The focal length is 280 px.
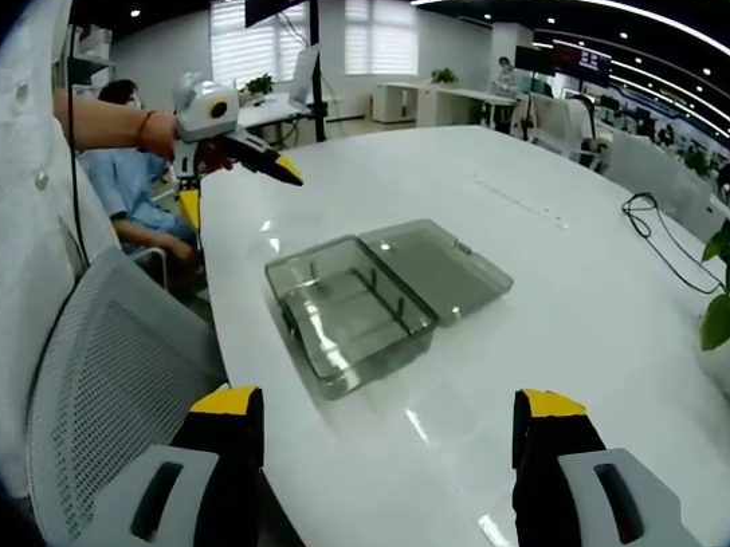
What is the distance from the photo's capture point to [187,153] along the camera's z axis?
0.854ft

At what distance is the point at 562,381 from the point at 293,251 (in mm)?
380

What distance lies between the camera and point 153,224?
0.843 m

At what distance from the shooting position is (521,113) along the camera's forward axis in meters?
3.126

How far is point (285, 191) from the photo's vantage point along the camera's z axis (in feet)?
1.871

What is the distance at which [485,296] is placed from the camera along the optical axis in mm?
279

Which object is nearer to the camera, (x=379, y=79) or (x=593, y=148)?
(x=593, y=148)

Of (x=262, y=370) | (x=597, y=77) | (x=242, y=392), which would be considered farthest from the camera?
(x=597, y=77)

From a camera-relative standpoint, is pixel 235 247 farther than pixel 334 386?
Yes

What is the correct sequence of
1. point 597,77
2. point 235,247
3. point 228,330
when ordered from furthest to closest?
point 597,77 > point 235,247 > point 228,330

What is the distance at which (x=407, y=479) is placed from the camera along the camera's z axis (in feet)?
0.573

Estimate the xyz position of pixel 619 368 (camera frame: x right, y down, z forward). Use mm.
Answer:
(287, 113, 213)

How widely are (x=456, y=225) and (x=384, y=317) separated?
22.6cm

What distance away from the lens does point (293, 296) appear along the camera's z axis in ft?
1.080

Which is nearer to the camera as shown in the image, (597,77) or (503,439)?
(503,439)

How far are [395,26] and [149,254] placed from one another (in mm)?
5655

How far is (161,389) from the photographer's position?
18.4cm

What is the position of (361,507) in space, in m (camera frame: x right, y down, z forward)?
(-0.007, 0.174, 0.158)

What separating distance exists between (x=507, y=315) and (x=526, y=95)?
3986 millimetres

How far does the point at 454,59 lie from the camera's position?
4.507 meters

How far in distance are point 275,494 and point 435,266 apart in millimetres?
290

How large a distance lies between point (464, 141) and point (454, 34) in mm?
5794

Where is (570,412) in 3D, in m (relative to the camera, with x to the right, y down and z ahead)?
(0.075, 0.053, 0.076)
